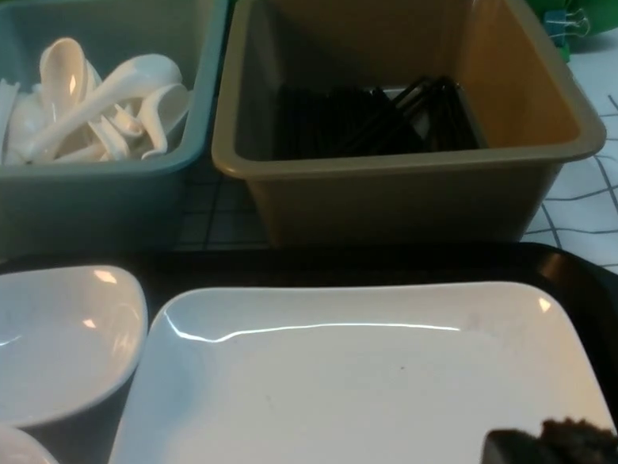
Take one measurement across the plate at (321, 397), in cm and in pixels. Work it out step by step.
True span ≈ 25.2 cm
Edges: (120, 427), (612, 423)
Span in pixels = √((612 - 120)² + (427 - 423)²) = 492 px
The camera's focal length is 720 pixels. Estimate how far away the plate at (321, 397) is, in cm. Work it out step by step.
Depth = focal length × true span / span in pixels = 720 × 25.2 / 492 = 36.9 cm
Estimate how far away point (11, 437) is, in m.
0.366
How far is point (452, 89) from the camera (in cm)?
67.1
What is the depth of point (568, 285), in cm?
44.5
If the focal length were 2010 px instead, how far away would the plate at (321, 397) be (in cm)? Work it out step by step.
Depth = focal length × true span / span in pixels = 2010 × 25.2 / 492 = 103.0 cm
